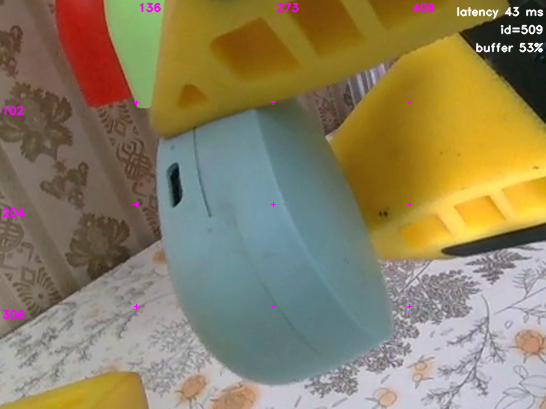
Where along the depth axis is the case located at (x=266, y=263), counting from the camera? 3.0 inches
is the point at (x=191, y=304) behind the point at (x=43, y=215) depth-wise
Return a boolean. False
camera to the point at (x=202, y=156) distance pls 3.5 inches
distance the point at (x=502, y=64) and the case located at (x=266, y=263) 2.8 inches
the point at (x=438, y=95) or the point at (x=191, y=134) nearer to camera The point at (x=191, y=134)
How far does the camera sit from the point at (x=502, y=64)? 4.4 inches
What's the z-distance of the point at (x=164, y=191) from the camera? 3.6 inches
